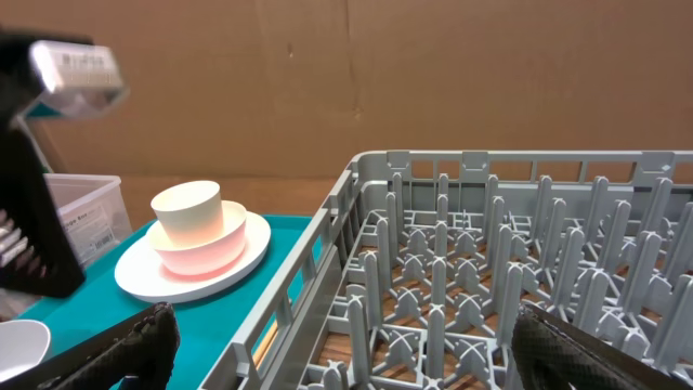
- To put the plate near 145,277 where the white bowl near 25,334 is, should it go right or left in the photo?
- Left
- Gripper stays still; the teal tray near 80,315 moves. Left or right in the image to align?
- Right
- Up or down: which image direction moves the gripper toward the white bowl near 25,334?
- Down
